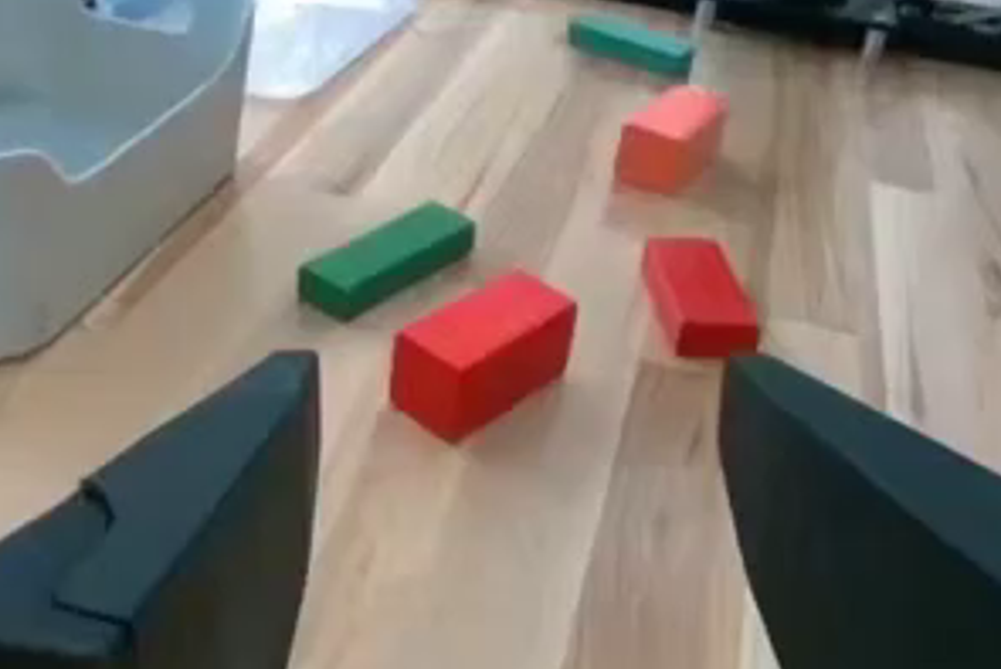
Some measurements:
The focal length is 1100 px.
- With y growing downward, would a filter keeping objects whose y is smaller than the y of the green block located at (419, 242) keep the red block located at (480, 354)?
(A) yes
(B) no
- (B)
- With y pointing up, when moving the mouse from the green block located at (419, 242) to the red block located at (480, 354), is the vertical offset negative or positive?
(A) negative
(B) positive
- (A)
